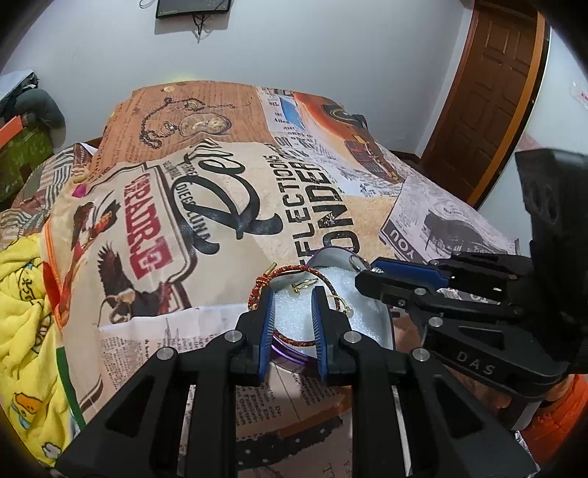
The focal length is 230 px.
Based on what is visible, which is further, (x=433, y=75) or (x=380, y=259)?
(x=433, y=75)

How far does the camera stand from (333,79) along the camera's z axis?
123.7cm

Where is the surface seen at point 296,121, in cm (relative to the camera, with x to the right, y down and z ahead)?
(0.5, -31.3, 56.0)

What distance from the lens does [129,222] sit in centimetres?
18.2

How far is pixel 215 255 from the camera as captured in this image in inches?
7.29

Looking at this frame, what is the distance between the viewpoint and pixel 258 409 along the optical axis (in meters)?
0.107

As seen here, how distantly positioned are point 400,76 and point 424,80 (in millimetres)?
291

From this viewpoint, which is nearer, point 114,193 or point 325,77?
point 114,193

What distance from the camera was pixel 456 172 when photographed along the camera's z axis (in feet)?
5.109

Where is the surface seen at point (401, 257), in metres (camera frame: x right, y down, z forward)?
(0.125, 0.024, 0.244)

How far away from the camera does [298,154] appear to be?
40.3 centimetres

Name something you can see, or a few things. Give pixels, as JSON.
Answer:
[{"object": "red bracelet", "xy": [294, 271]}]

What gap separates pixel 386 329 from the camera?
14.1 cm

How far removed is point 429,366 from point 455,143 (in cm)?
216.4

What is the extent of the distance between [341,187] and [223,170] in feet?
0.480

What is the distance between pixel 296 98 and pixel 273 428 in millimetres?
782

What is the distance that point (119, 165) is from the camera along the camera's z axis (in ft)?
1.019

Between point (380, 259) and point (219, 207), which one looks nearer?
point (380, 259)
